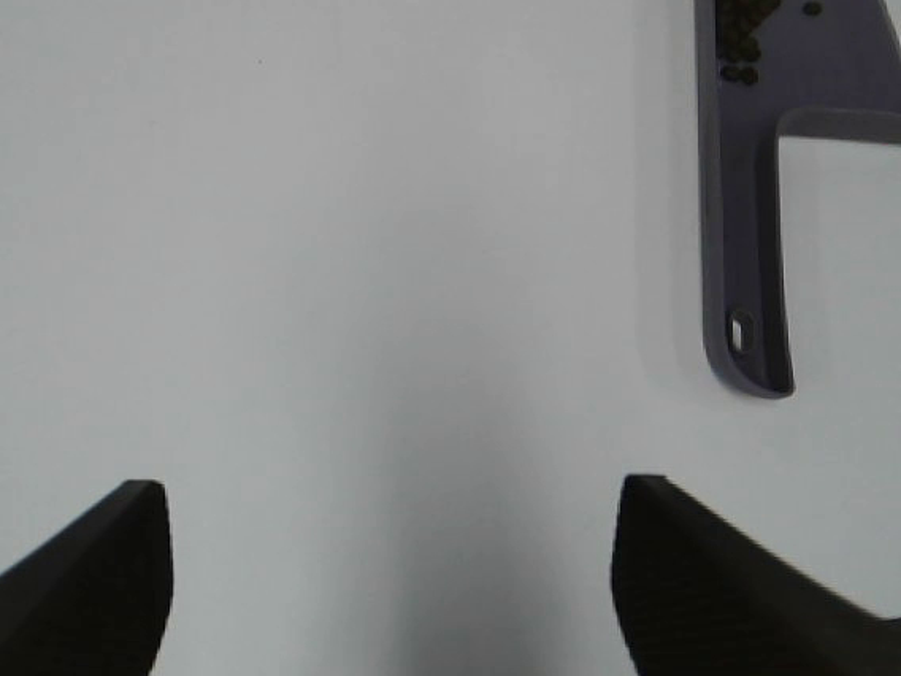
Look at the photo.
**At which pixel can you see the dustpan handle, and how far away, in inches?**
x=743, y=221, 14.3 in

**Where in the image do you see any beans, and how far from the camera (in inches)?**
x=747, y=15, 15.4 in

